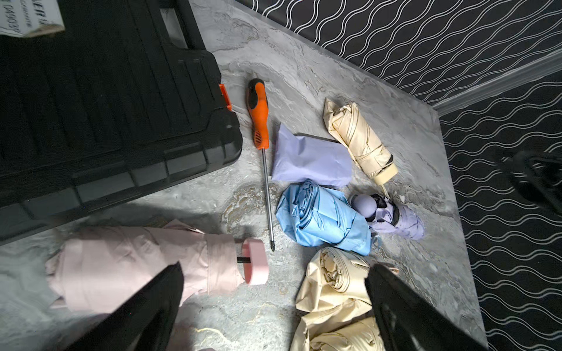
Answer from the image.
1. Which is closest to the gripper fingers — the flat lilac sleeve at (x=310, y=161) or the pink umbrella at (x=146, y=264)?
the pink umbrella
